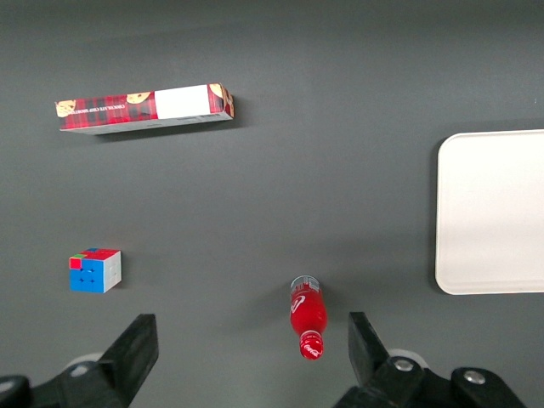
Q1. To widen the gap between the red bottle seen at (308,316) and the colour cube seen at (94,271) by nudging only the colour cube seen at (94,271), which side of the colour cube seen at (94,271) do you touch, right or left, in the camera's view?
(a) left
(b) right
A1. b

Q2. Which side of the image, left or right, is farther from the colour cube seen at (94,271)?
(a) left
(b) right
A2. b

